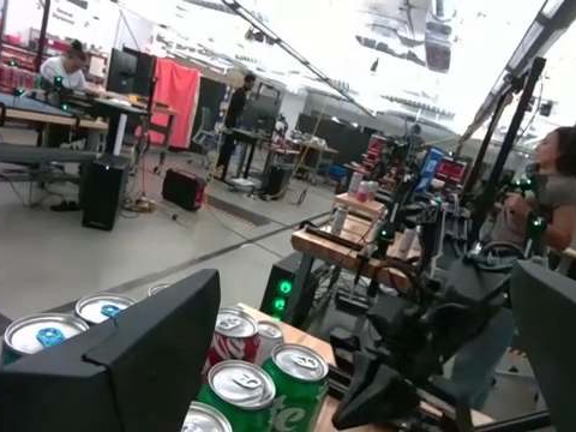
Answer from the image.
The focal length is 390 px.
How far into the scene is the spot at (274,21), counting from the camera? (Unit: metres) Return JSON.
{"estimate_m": 5.380}
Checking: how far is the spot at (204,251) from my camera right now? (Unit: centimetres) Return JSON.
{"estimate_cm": 359.8}
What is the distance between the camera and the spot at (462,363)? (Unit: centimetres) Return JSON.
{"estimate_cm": 189.2}
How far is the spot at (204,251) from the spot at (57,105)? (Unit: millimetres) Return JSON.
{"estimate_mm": 1824}
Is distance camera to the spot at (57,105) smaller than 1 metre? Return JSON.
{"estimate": false}
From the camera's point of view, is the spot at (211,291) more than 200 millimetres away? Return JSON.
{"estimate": false}
